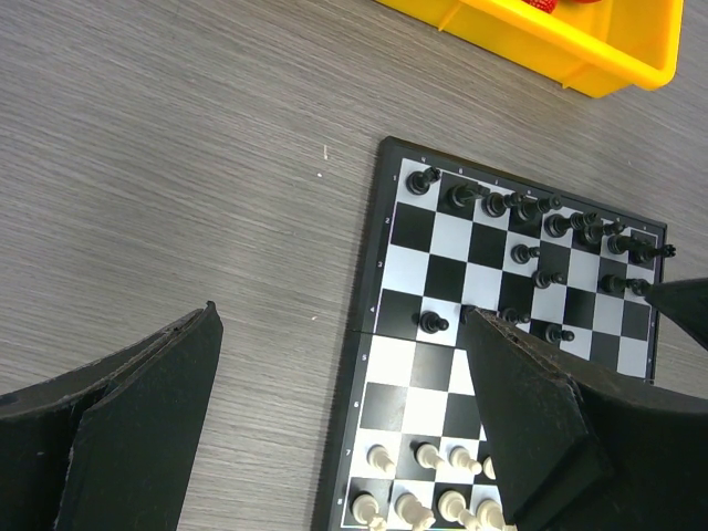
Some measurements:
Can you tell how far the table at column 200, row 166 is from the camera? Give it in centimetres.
28.3

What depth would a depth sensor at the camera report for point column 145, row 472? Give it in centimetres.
9.2

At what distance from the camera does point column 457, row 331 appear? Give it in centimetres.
31.4

